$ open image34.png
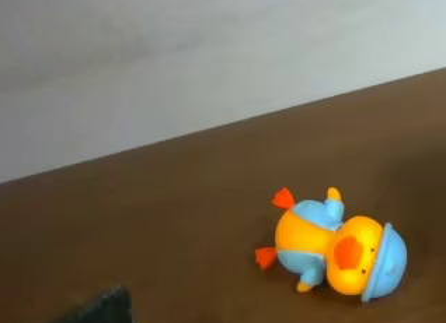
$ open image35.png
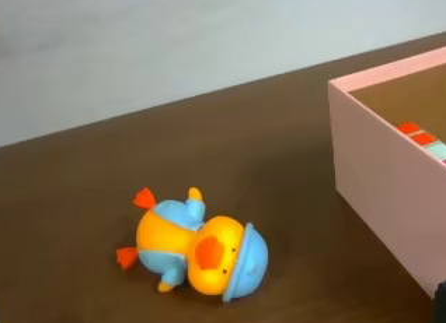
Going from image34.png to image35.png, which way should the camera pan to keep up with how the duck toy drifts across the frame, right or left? left
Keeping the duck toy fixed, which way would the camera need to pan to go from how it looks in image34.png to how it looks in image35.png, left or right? right
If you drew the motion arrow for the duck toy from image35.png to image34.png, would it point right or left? right
